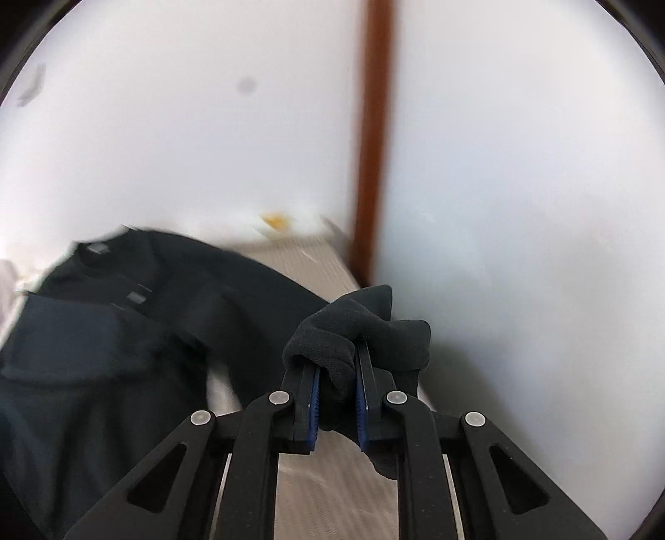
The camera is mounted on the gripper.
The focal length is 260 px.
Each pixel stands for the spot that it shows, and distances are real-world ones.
Operator: Calculate the distance from point (457,124) to point (173,259). Reply in plain English.
Robot: My estimate is 48.5 centimeters.
Operator: does point (457,124) sit closer to the lens than point (455,330) does
Answer yes or no.
Robot: Yes
Operator: Okay, point (480,281) versus point (173,259): which one's closer to the camera? Reply in plain English.
Robot: point (480,281)
Operator: How far does point (552,315) lie from the point of view of this shot? Reply in plain English.
Robot: Around 20.5 centimeters.
Operator: Where along the depth axis is point (150,174), counting from the camera? Reply in plain English.
Robot: Estimated at 34.8 centimeters.
